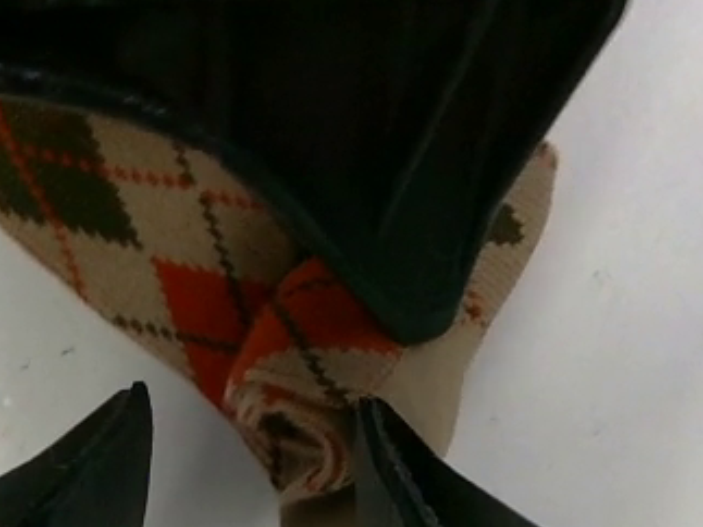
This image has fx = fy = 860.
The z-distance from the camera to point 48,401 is 7.4 inches.
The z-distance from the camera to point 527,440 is 8.6 inches.
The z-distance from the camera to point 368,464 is 5.0 inches.
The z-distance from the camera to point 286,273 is 7.4 inches.
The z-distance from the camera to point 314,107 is 4.7 inches.
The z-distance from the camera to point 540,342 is 8.7 inches.
